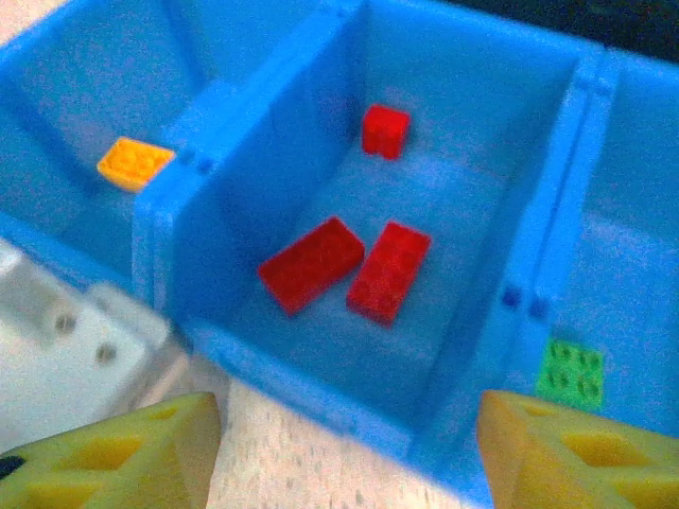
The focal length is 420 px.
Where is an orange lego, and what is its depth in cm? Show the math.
Position in the image: (134, 162)
Endpoints: (111, 182), (149, 144)
Span in the image = √((149 − 111)² + (182 − 144)²) = 54 px
True span ≈ 4.1 cm
Depth = focal length × true span / span in the image = 420 × 4.1 / 54 = 31.9 cm
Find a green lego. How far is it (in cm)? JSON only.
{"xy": [571, 373], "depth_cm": 22.9}
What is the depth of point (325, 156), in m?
0.30
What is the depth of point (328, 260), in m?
0.27
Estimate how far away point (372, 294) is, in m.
0.25
